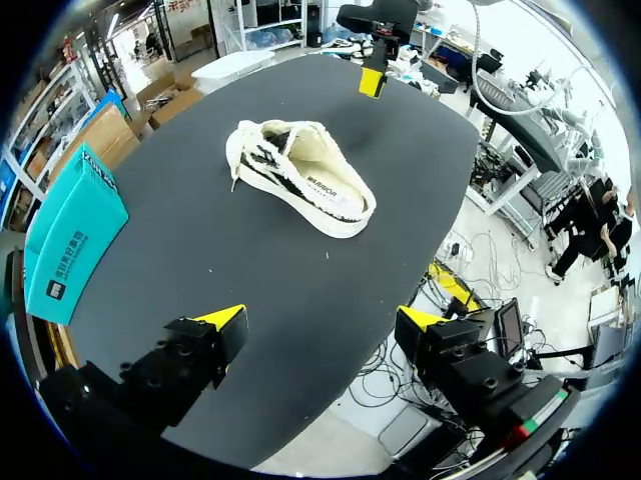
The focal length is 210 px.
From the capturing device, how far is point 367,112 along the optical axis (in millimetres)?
420

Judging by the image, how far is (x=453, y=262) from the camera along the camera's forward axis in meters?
1.070

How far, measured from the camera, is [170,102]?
46.75 inches

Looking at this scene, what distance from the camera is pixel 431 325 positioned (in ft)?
0.276

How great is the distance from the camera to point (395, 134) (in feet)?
1.286

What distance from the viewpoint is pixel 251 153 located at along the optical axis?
0.267 meters

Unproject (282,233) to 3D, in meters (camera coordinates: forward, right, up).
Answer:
(0.284, -0.054, 0.002)

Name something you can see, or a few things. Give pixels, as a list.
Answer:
- teal box (70, 241)

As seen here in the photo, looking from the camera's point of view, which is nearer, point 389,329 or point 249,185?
point 389,329

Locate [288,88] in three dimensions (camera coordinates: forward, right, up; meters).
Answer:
(0.457, -0.089, 0.388)

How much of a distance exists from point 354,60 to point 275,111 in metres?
1.159

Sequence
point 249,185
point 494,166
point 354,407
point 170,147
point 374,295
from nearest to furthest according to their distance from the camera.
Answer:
point 374,295 < point 249,185 < point 170,147 < point 354,407 < point 494,166

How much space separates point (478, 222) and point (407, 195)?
4.352ft

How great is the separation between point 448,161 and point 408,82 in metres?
0.913

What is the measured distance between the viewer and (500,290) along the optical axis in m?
1.030

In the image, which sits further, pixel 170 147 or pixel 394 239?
pixel 170 147

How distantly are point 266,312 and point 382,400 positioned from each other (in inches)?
33.59

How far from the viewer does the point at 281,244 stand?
0.278 metres
